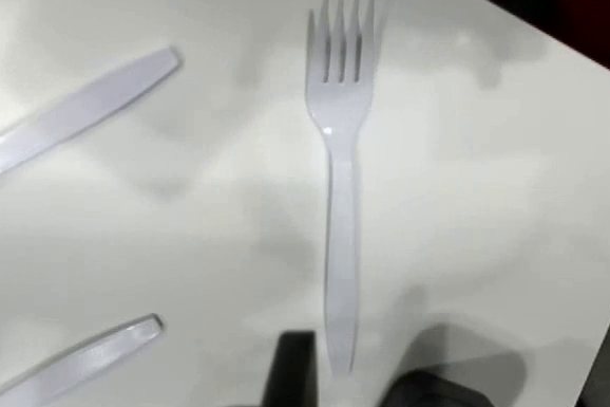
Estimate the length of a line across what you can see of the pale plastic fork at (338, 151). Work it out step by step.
Physical span ≈ 14.5 cm
Endpoints: (331, 363), (344, 15)
Apparent span = √((344 − 331)² + (363 − 15)²) = 348 px
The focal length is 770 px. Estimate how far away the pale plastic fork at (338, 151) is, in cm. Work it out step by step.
Depth = focal length × physical span ÷ apparent span = 770 × 14.5 ÷ 348 = 32.1 cm
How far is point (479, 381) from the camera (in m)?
0.368
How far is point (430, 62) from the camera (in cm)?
30.5
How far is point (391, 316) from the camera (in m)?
0.342
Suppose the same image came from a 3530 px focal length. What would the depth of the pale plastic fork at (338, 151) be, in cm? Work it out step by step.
Depth = focal length × physical span ÷ apparent span = 3530 × 14.5 ÷ 348 = 147.1 cm
